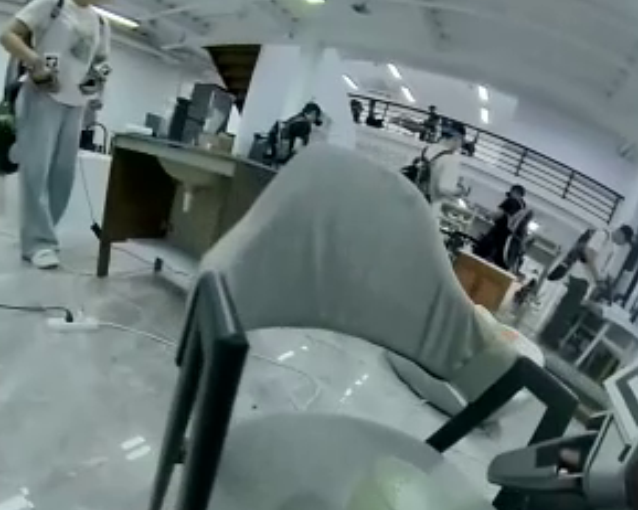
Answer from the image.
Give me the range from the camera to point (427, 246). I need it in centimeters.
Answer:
56.6 centimeters
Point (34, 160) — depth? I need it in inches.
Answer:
54.5 inches
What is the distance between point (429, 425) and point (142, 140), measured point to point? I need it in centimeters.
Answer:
182.8 centimeters
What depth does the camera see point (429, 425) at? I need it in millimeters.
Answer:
1443 millimeters
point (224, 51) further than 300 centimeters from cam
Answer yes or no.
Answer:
Yes
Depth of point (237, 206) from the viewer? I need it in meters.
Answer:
1.259 meters
